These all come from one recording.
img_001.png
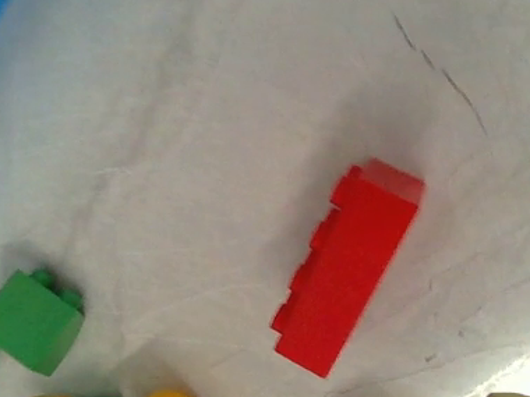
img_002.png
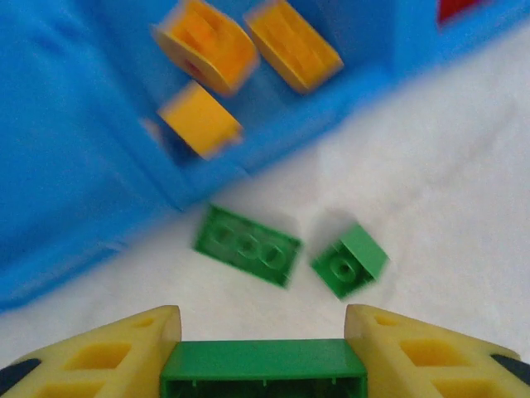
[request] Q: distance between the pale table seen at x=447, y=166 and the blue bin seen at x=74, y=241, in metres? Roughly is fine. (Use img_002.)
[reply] 0.24 m
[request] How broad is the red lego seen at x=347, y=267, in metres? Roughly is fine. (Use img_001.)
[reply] 0.02 m
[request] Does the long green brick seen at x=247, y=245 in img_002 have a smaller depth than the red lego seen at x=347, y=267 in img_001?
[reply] no
